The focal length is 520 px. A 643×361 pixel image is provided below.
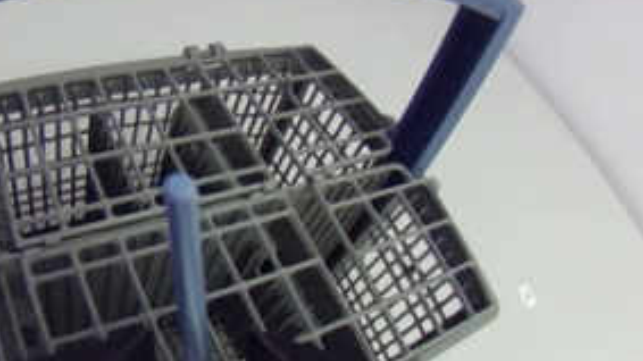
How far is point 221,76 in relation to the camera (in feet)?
0.70

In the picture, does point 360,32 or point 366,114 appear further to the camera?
point 360,32

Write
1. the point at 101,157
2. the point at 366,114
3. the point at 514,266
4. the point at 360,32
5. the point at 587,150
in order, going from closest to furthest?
the point at 101,157, the point at 366,114, the point at 514,266, the point at 360,32, the point at 587,150

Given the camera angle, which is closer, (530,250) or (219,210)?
(219,210)

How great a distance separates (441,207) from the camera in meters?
0.20

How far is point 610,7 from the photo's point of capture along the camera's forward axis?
517mm

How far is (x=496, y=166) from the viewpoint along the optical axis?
1.521 feet

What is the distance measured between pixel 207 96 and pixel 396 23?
1.377ft

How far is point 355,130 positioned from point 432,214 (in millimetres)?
46

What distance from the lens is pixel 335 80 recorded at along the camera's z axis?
0.23 m

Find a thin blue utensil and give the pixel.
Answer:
(189, 314)

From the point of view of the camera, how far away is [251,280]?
0.487 feet

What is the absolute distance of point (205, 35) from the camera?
42.2cm

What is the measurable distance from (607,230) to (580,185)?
5.8cm

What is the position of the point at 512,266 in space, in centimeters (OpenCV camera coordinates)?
(15.4, 6.5, 38.8)

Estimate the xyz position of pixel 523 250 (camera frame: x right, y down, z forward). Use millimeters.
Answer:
(171, 55, 407)

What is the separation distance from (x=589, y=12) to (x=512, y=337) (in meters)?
0.41

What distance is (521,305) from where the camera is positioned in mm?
367
